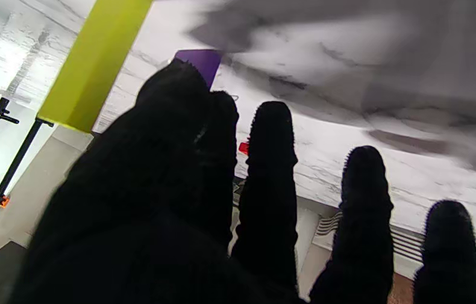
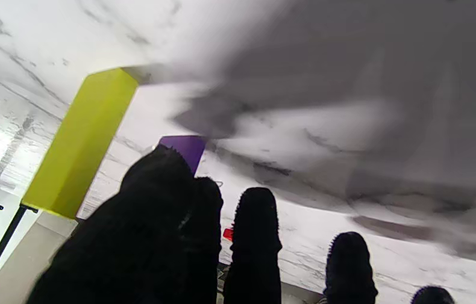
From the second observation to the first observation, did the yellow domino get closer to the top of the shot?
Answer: yes
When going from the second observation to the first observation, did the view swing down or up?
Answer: down
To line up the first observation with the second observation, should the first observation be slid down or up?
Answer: down
